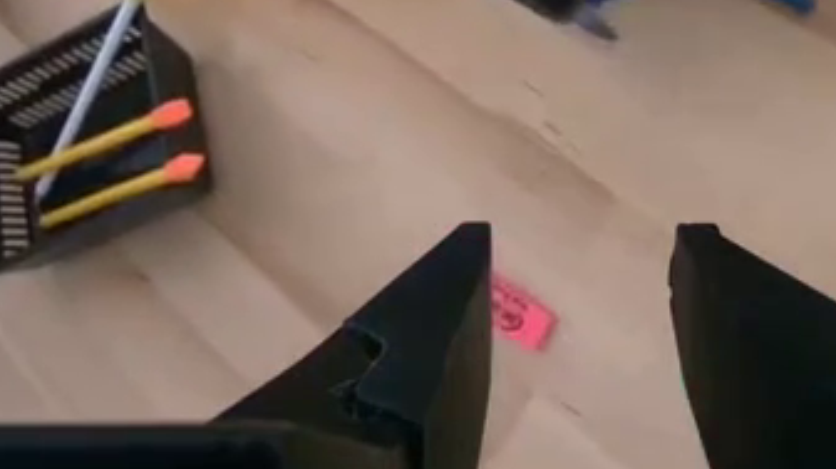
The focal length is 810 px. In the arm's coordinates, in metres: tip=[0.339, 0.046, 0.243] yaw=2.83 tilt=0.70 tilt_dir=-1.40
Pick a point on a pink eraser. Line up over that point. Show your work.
Pink eraser: at (524, 321)
Where the gripper would land: (761, 300)
Gap right in the picture ~ -0.103 m
Gap up in the picture ~ -0.009 m
Picture right, in the arm's axes = (cos(yaw), sin(yaw)) = (cos(2.83), sin(2.83)) = (-0.952, 0.307)
Picture up, in the arm's axes = (-sin(yaw), cos(yaw)) = (-0.307, -0.952)
Move = gap right * picture right + gap up * picture up = -0.103 * (-0.952, 0.307) + (-0.009) * (-0.307, -0.952) = (0.101, -0.023) m
Target = tip + move = (0.339, 0.046) + (0.101, -0.023) = (0.440, 0.023) m
Length of the move = sqrt(0.101**2 + (-0.023)**2) = 0.104 m
Lined up already (within 0.02 m)? 0.104 >= 0.02, so no
